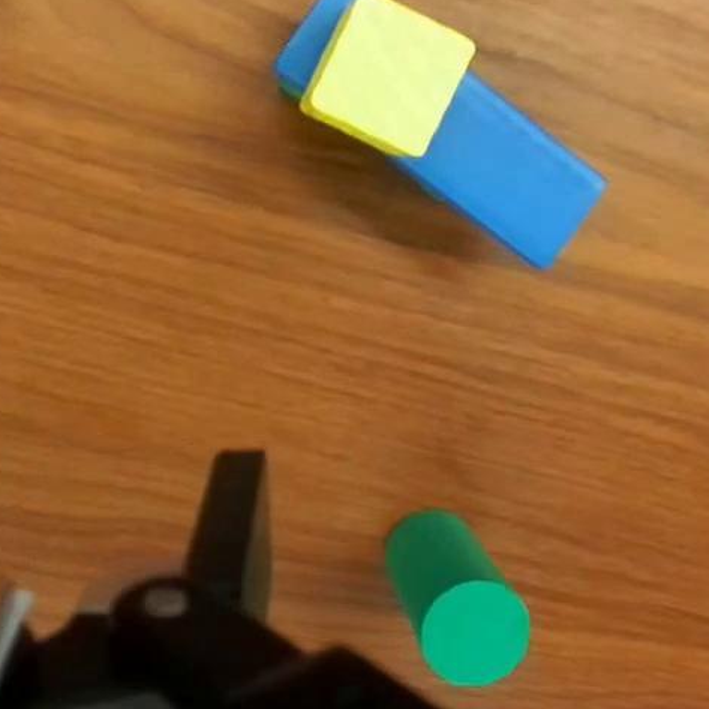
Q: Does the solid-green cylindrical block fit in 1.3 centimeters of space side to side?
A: no
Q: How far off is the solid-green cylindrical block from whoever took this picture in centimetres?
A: I'd estimate 29.6 centimeters.
